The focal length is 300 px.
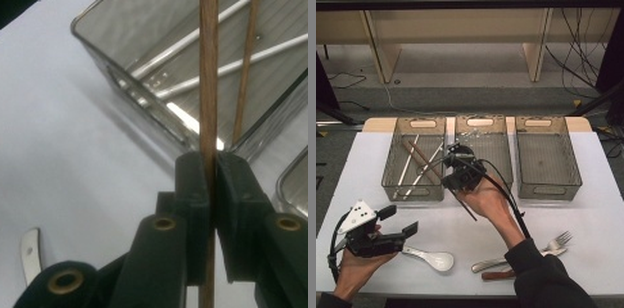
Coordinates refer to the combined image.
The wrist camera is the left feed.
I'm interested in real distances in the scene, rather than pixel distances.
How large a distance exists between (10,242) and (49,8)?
0.838ft

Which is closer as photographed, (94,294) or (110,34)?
(94,294)

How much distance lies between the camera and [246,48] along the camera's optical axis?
0.264 meters

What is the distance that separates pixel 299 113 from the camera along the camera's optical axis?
0.232 metres

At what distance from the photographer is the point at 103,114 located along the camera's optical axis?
0.912ft

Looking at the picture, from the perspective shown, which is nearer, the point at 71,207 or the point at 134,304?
the point at 134,304

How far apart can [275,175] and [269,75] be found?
0.091m

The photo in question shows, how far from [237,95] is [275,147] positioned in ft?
0.184

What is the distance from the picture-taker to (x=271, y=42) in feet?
0.856

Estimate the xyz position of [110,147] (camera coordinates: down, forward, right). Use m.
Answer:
(-0.006, 0.265, -0.037)

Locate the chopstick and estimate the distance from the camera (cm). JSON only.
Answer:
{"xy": [207, 94], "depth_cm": 8.9}

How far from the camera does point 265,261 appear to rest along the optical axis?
6.4cm

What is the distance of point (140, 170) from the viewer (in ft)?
0.821

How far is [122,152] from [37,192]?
0.268ft

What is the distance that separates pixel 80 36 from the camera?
0.707 ft

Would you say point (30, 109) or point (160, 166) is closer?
point (160, 166)

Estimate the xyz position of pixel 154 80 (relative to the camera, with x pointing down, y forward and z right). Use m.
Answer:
(-0.068, 0.274, 0.001)

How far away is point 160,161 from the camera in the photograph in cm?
24.8
